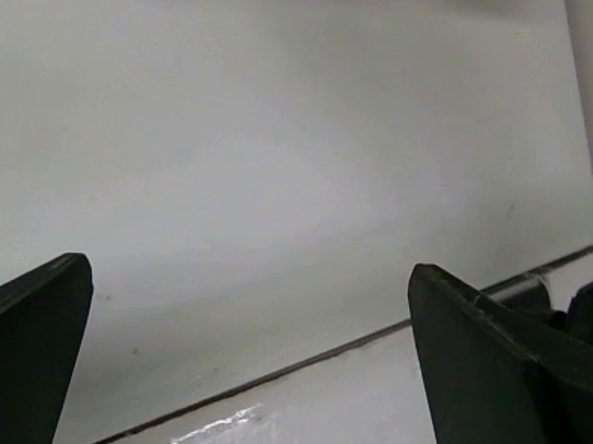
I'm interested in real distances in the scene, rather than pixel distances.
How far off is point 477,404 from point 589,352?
0.022 meters

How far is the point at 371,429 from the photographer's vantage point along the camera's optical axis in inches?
19.61

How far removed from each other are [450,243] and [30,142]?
1.339 ft

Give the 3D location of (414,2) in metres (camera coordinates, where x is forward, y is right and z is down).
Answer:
(0.585, 0.117, -0.219)

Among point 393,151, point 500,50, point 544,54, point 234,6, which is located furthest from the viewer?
point 544,54

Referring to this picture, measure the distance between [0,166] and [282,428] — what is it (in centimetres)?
26.6

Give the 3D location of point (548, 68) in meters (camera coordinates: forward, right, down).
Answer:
(0.761, 0.322, -0.197)

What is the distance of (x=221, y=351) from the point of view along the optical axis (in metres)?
0.411

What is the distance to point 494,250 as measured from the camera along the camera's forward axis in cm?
64.5

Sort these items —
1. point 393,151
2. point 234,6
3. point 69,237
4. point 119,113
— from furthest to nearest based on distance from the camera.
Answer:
1. point 393,151
2. point 234,6
3. point 119,113
4. point 69,237

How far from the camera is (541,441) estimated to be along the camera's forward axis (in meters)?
0.080

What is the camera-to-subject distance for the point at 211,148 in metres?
0.416

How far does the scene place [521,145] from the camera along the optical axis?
701 millimetres

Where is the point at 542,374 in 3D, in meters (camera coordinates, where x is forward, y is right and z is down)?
(0.080, 0.033, 0.020)

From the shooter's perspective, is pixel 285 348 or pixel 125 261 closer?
pixel 125 261

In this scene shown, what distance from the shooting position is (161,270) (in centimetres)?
38.5

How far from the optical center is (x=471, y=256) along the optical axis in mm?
617

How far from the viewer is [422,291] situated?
0.453ft

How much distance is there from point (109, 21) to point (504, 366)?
13.88 inches

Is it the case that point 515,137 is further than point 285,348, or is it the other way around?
point 515,137

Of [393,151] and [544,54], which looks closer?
[393,151]

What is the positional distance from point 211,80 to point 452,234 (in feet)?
0.991

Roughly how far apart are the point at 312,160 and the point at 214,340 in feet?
0.542
